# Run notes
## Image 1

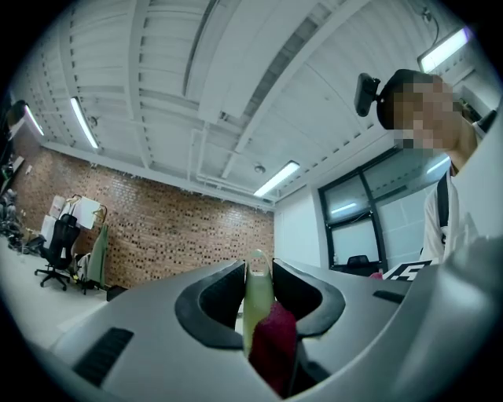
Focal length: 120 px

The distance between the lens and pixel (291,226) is 264 centimeters.
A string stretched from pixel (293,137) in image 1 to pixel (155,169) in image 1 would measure 300 centimeters.
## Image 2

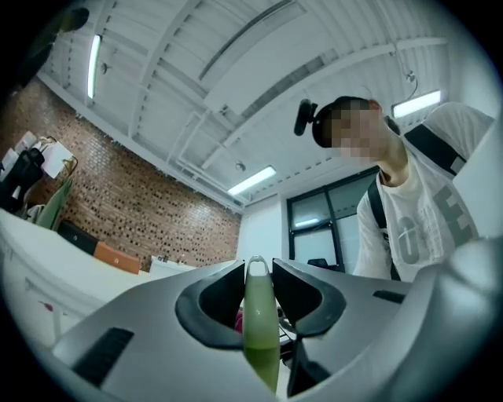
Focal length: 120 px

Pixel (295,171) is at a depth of 252 centimeters.
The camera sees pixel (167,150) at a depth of 219 centimeters.
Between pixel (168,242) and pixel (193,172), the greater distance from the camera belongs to pixel (193,172).
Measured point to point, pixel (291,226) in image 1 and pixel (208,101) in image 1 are 269 centimeters apart.
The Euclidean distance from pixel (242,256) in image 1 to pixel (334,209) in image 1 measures 222 centimeters.
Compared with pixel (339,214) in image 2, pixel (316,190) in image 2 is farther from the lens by 53 centimeters.
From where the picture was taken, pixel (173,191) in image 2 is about 221 centimeters away.
